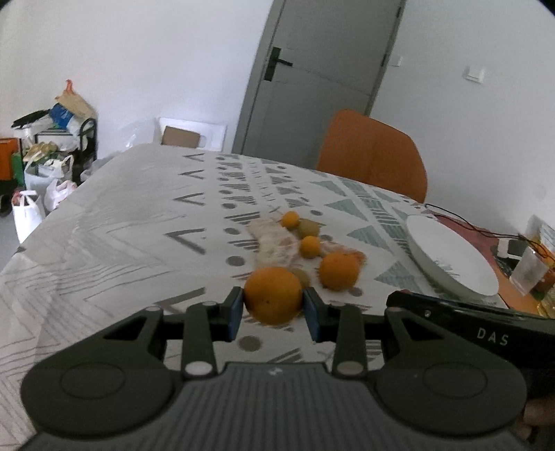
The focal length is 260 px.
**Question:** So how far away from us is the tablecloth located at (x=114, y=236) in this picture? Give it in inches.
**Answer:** 8.9in

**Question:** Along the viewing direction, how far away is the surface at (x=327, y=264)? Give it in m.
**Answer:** 0.254m

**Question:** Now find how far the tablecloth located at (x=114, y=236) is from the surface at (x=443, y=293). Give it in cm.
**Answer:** 41.9cm

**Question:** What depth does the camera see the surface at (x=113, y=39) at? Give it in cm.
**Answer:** 105.3cm

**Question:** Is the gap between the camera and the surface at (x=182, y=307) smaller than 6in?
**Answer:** no

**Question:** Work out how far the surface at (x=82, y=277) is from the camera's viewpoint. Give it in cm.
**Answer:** 17.4cm

